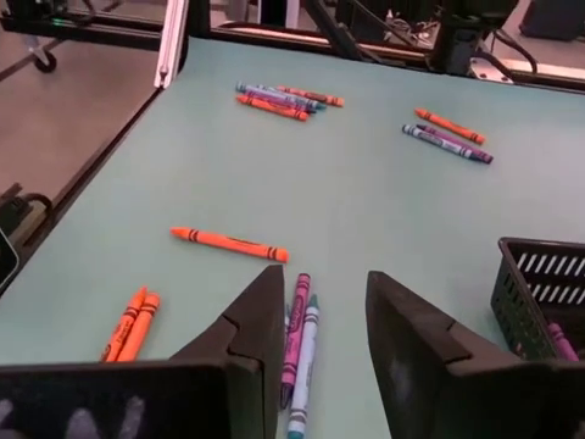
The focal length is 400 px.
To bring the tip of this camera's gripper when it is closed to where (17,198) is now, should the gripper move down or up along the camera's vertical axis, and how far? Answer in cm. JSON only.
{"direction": "up", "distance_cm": 3.3}

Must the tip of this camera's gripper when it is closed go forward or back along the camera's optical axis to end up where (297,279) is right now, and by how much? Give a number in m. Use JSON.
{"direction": "forward", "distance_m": 0.162}

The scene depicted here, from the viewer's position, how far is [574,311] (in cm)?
27.3

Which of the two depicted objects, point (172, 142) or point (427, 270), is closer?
point (427, 270)

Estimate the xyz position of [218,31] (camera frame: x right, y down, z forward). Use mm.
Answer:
(-107, -274, 570)

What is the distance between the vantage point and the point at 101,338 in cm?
22.9

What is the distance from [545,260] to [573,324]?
5.4 centimetres

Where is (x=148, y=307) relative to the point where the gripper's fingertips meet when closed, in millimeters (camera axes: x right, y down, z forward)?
(-99, 36, 132)

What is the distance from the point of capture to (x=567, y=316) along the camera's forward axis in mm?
270

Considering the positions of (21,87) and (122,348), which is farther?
(21,87)

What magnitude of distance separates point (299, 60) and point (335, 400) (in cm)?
48.3

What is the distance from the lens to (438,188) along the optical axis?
1.222 feet

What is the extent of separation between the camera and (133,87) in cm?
213.9

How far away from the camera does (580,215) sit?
1.192ft

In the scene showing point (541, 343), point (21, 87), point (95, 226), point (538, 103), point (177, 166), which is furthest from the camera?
point (21, 87)

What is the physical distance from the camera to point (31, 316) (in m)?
0.233

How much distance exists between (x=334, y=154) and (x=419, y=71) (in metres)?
0.280

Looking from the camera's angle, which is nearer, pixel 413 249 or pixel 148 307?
pixel 148 307

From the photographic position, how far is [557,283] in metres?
0.262

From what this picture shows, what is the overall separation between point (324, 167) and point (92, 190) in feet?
0.674

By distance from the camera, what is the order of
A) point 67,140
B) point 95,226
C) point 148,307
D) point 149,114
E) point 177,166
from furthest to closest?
point 67,140
point 149,114
point 177,166
point 95,226
point 148,307

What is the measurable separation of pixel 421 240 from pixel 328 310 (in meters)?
0.107

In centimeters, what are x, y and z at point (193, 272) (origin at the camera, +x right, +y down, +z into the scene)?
(-6.9, 3.7, 27.3)

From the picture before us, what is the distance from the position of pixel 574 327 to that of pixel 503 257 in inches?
3.19

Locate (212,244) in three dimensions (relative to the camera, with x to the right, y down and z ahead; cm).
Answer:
(-5.9, 1.8, 29.1)

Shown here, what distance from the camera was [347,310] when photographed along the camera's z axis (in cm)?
26.2

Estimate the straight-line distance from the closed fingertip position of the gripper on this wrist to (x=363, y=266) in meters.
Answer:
0.189
